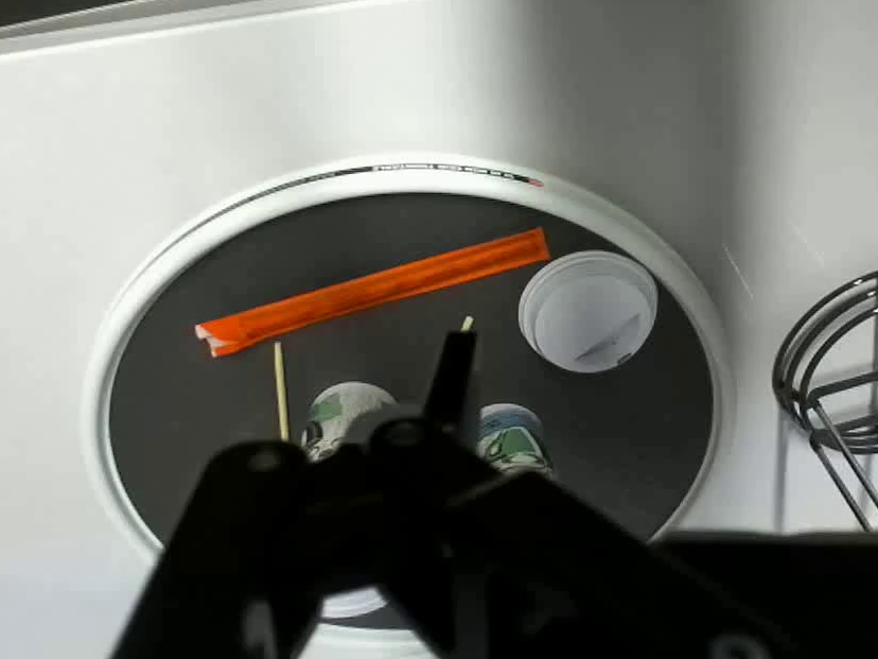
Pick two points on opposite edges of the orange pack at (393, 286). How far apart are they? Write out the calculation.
Real span ≈ 22.5 cm
Opposite edges: (206, 342), (546, 241)
Span in the image = √((546 − 206)² + (342 − 241)²) = 355 px
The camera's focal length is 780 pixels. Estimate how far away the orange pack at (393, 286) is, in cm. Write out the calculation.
Depth = focal length × real span ÷ span in the image = 780 × 22.5 ÷ 355 = 49.4 cm
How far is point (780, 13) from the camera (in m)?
0.439
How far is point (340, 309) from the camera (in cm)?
49.3
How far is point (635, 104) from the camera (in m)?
0.459
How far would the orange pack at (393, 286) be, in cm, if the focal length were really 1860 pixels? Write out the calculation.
Depth = focal length × real span ÷ span in the image = 1860 × 22.5 ÷ 355 = 117.9 cm
